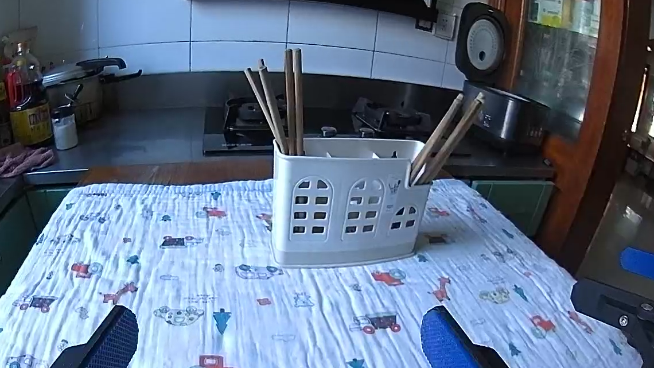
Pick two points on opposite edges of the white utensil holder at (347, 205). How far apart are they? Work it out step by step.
Actual size ~ 15.5 cm
Edge pixels: (350, 138), (350, 264)
Apparent size = 264 - 138 = 126 px
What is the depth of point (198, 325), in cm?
33.1
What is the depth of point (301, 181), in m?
0.371
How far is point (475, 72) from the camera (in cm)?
108.9
